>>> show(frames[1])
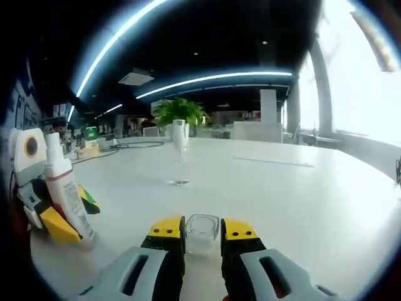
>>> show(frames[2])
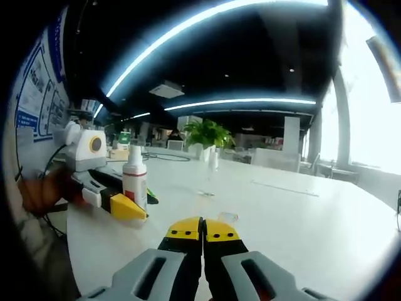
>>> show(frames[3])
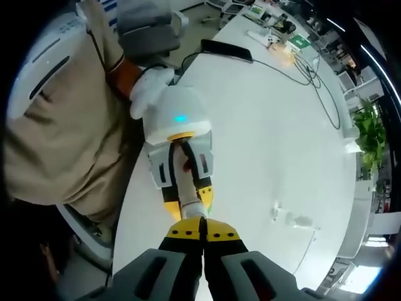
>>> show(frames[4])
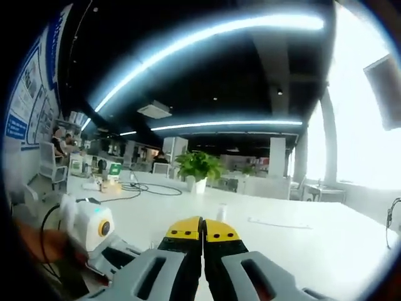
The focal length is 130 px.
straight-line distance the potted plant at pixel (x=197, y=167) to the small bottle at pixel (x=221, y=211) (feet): 2.0
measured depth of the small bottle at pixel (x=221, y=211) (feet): 1.0
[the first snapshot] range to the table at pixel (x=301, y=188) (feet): 0.7
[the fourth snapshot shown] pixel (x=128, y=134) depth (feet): 15.4
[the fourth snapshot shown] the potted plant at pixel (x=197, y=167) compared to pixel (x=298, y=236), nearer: pixel (x=298, y=236)
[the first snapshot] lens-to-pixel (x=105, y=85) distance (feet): 10.0
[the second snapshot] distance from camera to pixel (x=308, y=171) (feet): 6.7
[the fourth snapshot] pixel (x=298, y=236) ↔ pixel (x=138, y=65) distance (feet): 10.4
